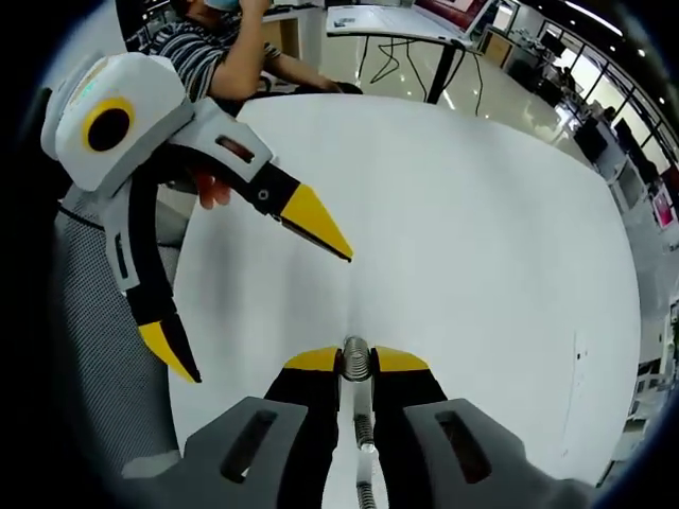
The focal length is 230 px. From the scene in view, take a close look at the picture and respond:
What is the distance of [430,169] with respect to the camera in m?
0.281

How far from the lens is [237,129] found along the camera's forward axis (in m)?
0.101

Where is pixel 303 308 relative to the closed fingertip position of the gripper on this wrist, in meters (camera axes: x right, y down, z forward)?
(-0.046, -0.008, 0.083)

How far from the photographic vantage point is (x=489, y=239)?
246mm

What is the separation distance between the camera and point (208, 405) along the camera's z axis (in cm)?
16.1

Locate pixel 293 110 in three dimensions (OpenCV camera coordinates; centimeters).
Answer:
(-9.3, -24.2, 32.1)

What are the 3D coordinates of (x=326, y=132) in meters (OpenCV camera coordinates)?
(-0.033, -0.179, 0.300)

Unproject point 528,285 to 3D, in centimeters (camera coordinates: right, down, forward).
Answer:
(23.9, 4.4, 22.4)

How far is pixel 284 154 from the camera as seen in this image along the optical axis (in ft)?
0.923

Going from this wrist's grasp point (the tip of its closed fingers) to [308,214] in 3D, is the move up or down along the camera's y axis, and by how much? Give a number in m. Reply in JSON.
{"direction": "up", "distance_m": 0.081}

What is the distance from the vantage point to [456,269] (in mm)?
230

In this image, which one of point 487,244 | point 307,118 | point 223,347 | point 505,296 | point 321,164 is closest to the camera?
point 223,347

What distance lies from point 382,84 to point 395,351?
2025mm

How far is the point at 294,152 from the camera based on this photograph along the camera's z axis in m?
0.283

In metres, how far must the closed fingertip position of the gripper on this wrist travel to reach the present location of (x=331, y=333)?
0.080

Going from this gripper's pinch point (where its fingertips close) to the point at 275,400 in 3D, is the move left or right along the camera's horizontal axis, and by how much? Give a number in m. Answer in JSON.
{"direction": "left", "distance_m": 0.029}

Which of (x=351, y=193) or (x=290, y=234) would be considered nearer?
(x=290, y=234)

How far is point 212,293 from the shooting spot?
208 millimetres

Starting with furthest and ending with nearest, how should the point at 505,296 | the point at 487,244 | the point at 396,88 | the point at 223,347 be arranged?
the point at 396,88 → the point at 487,244 → the point at 505,296 → the point at 223,347

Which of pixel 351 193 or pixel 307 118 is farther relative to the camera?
pixel 307 118

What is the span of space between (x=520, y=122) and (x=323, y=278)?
2.721 meters

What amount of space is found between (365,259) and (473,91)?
2611mm

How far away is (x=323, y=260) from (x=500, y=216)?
0.246 meters

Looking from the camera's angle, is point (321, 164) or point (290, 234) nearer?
point (290, 234)

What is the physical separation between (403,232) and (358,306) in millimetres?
96

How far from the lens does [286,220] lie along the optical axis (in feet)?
0.367

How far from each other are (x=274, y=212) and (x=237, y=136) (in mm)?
50
